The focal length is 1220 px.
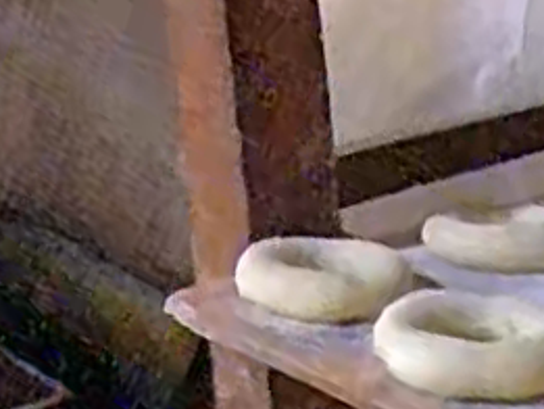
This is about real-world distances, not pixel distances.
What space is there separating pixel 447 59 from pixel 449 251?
16.2 centimetres

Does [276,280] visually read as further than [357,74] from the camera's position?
No

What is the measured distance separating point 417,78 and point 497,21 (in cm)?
6.8

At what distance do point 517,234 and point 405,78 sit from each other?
0.127 m

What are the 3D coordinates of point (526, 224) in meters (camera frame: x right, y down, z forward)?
(0.105, 0.008, 0.498)

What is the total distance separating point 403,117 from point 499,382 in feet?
0.835

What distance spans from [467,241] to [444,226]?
1.6 cm

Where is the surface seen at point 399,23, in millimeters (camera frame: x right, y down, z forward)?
(60, -86, 577)

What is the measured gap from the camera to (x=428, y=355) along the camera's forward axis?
37.2cm

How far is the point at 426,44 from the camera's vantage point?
0.598 meters

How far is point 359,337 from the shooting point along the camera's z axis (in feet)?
1.291

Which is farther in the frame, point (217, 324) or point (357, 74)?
point (357, 74)

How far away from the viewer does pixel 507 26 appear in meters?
0.644

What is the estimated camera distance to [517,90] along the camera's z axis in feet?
2.174

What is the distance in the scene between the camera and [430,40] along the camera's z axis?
60.0cm

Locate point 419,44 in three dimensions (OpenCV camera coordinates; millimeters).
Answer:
(72, -78, 594)

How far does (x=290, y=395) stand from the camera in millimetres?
507

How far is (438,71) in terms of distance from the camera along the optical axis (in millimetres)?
611

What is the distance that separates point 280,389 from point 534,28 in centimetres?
27.0
